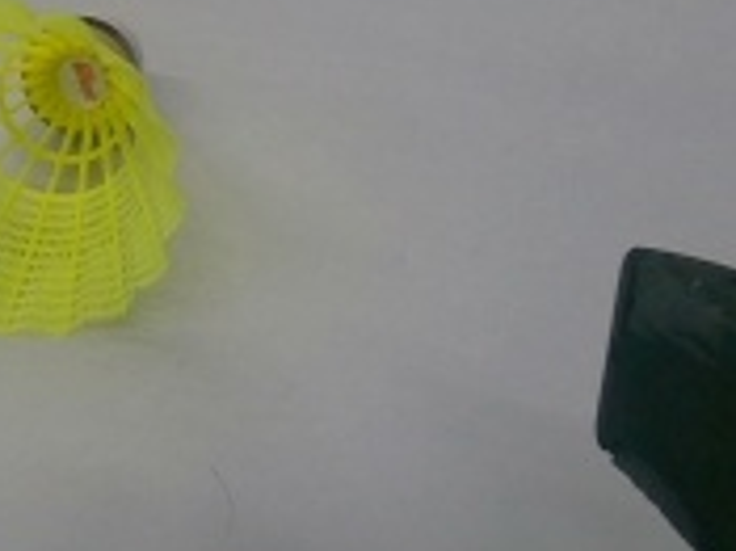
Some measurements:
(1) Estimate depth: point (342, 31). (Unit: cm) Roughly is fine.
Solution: I'd estimate 24 centimeters.
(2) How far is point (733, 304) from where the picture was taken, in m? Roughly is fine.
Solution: 0.08 meters.
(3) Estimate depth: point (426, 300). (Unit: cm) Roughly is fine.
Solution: I'd say 17 centimeters.
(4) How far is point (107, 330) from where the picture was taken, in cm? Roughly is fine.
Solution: Estimated at 17 centimeters.
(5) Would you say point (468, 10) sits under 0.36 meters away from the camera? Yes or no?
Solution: Yes
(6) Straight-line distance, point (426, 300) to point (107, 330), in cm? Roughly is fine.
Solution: It's about 6 centimeters.
